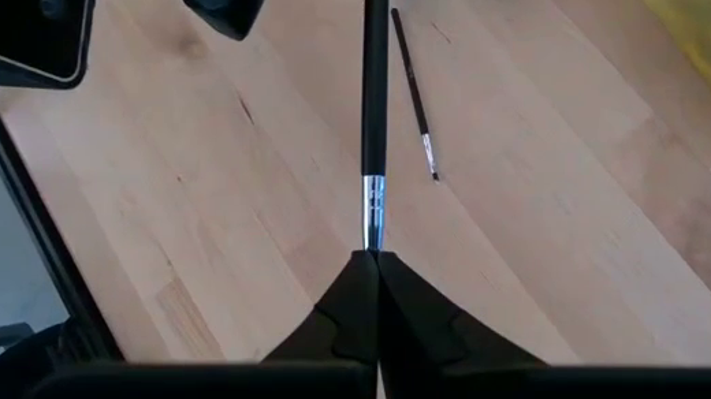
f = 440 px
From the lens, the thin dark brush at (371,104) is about 0.11 m away.
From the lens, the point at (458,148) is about 0.34 m away.
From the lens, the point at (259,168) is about 0.38 m away.
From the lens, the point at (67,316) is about 0.42 m away.
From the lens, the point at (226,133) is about 0.39 m away.
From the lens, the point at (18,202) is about 0.44 m away.
